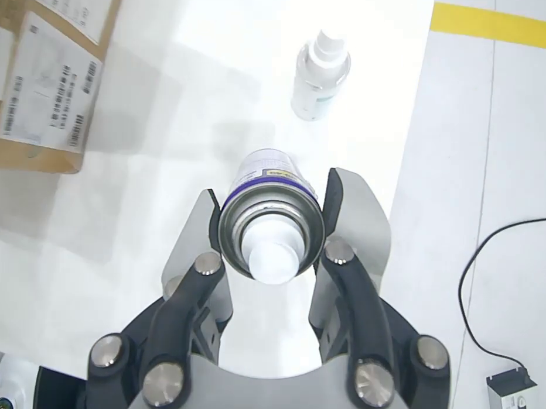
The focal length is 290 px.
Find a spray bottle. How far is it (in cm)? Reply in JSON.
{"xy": [320, 74], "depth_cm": 18.9}
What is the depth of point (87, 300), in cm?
30.6
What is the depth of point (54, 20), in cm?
21.8
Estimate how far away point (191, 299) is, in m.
0.078
